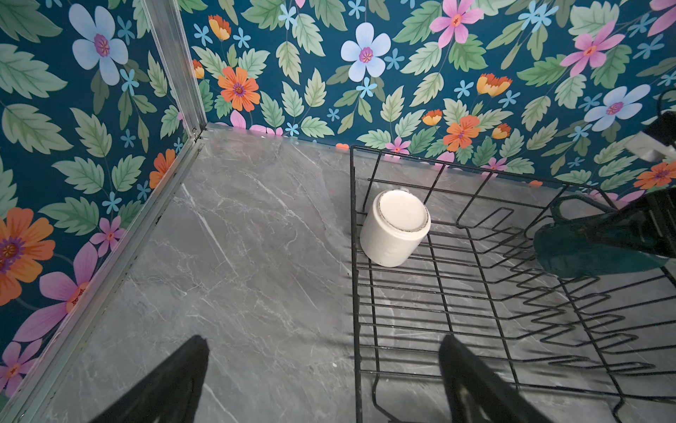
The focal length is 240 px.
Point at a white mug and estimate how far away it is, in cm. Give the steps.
Location: (395, 228)
Opposite edges: (368, 257), (416, 196)
Size in the image = sqrt((416 - 368)^2 + (257 - 196)^2) = 78 px
True size: about 10.8 cm
Depth = focal length * true size / size in the image = 240 * 10.8 / 78 = 33.2 cm
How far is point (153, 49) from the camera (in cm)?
41.3
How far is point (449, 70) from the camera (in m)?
0.441
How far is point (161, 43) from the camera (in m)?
0.417
